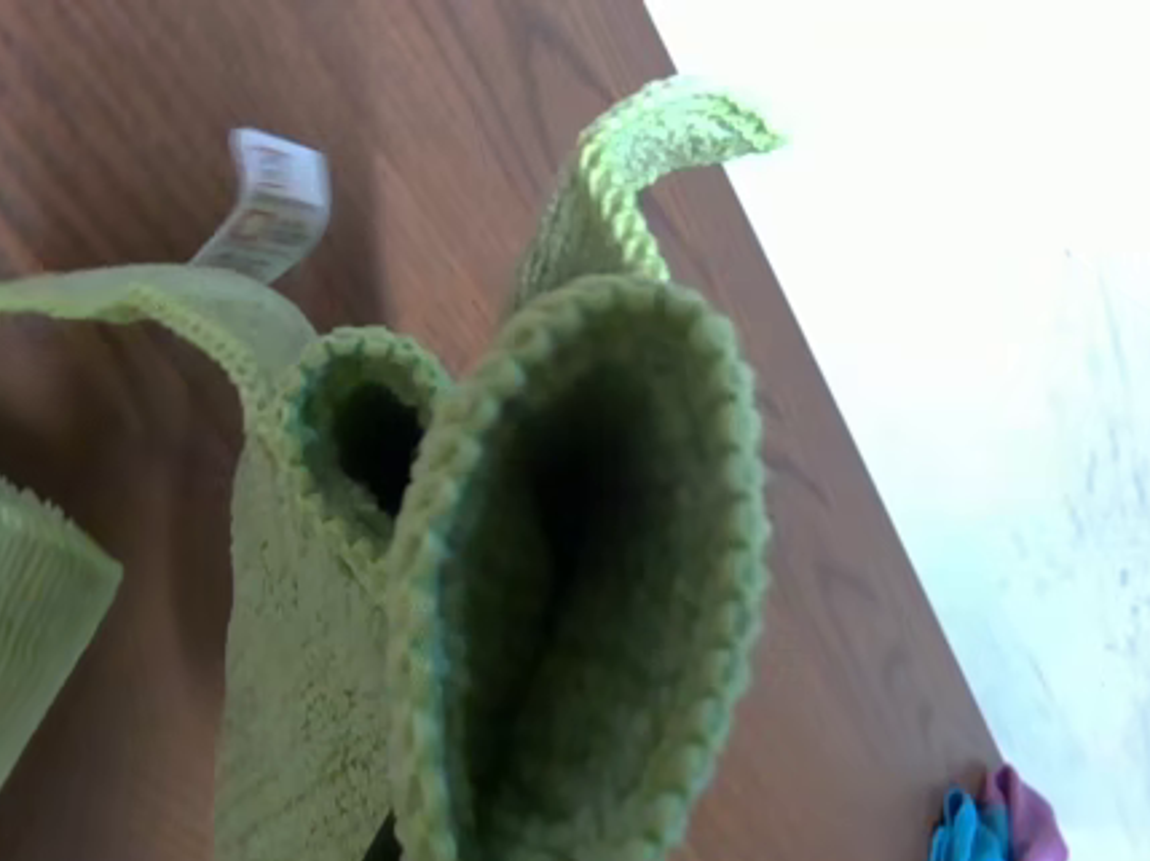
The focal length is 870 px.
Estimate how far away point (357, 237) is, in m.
0.312
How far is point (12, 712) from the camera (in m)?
0.163
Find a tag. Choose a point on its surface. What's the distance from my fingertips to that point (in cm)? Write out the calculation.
Where the fingertips would meet: at (468, 794), depth ≈ 9.5 cm
Tag: at (266, 237), depth ≈ 27.8 cm
Forward = object depth − fingertip depth = 27.8 − 9.5 = 18.3 cm
Right of the fingertips ≈ -6.6 cm
Down from the fingertips ≈ -11.3 cm
Distance = √(forward² + right² + down²) = √(18.3² + (-6.6)² + (-11.3)²) = 22.5 cm
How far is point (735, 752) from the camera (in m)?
0.493
